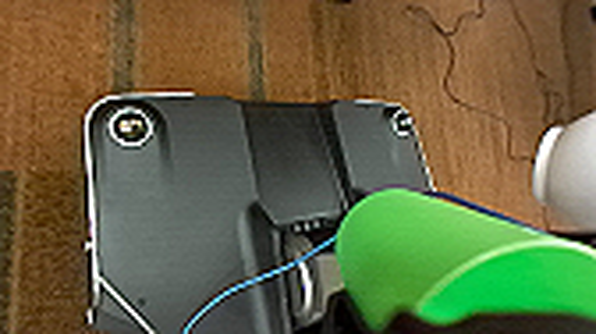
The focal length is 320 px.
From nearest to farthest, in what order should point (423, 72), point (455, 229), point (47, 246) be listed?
1. point (455, 229)
2. point (47, 246)
3. point (423, 72)

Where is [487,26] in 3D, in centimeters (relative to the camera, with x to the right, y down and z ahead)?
(85.5, -63.2, 144.6)

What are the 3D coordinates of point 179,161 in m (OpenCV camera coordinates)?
(-0.171, -0.008, 0.466)

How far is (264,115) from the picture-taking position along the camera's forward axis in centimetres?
59.8

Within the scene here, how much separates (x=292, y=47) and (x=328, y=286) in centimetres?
74.1

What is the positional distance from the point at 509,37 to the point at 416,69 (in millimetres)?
697

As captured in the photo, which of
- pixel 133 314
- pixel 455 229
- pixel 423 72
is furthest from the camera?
pixel 423 72

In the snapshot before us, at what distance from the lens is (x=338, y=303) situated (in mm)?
145

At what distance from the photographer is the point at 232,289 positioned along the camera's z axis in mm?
422

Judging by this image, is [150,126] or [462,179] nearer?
[150,126]

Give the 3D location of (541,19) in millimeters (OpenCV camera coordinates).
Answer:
(1271, -772, 1678)

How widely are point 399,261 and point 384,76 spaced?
1.068 metres

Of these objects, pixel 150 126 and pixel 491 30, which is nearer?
pixel 150 126

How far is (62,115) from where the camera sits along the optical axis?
2.131 feet

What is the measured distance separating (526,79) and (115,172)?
179.1 cm

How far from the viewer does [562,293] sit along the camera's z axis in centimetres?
12.7

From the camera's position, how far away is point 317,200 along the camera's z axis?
1.905 ft

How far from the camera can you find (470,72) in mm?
1336

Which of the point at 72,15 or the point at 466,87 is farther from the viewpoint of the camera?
the point at 466,87

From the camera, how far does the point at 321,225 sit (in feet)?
1.875

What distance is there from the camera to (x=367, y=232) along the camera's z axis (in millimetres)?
152

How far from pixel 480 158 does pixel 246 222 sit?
1.150 meters

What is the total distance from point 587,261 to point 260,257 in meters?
0.402
